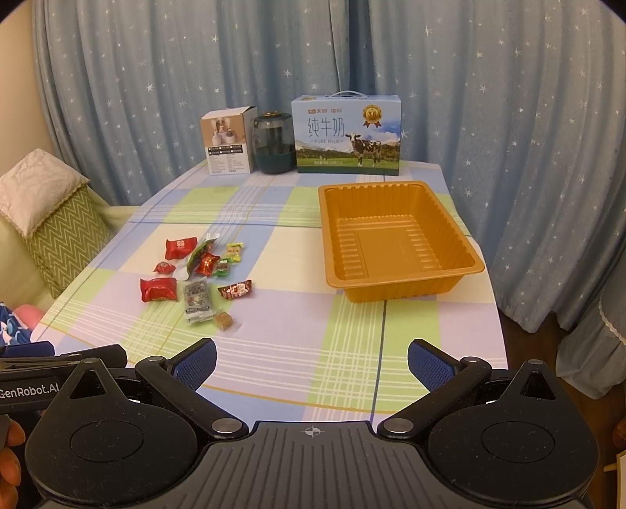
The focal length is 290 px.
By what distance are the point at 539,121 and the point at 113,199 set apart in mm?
1964

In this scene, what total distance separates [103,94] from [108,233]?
0.670 m

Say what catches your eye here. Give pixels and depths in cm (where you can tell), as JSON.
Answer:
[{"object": "table", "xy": [352, 325], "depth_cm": 38.7}, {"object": "orange tray", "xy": [399, 274]}]

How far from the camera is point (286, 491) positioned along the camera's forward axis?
0.129ft

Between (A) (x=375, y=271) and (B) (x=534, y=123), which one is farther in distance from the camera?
(B) (x=534, y=123)

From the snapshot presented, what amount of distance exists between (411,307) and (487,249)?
91.0cm

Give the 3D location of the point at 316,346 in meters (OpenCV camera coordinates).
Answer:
(0.006, 0.095, 0.366)

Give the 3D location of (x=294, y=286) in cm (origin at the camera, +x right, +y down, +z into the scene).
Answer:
(-2.7, 2.3, 45.0)

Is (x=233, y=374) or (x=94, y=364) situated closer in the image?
(x=94, y=364)

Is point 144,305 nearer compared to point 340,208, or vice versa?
point 144,305

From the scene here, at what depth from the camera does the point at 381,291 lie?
1.267 ft

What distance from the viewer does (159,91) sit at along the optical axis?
2.867 ft

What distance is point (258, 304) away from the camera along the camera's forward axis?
42.8 cm

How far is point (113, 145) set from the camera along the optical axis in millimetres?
1060

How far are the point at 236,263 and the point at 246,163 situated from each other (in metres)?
0.420

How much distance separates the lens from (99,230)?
108.7 centimetres

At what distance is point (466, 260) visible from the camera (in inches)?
15.08

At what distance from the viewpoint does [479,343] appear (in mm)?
339
